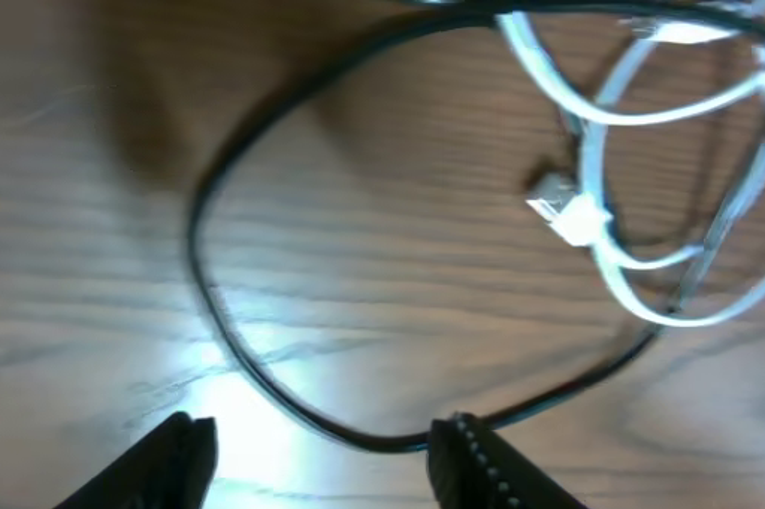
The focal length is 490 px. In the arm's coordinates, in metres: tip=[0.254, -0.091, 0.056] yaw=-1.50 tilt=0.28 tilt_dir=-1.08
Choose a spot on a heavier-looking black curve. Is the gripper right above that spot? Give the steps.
Heavier-looking black curve: at (405, 29)
Spot straight below the gripper: (268, 305)
Error right in the image ≈ 0.040 m
Error up in the image ≈ 0.082 m
Image right, in the arm's axes = (cos(yaw), sin(yaw)) = (cos(-1.50), sin(-1.50)) = (0.071, -0.997)
Image up, in the arm's axes = (-sin(yaw), cos(yaw)) = (0.997, 0.071)
Move = error right · image right + error up · image up = 0.040 · (0.071, -0.997) + 0.082 · (0.997, 0.071) = (0.085, -0.034) m
Target = tip + move = (0.254, -0.091) + (0.085, -0.034) = (0.339, -0.125) m
Distance to move = √(0.085² + (-0.034)²) = 0.092 m
Lined up (within 0.02 m)? 0.092 ≥ 0.02, so no
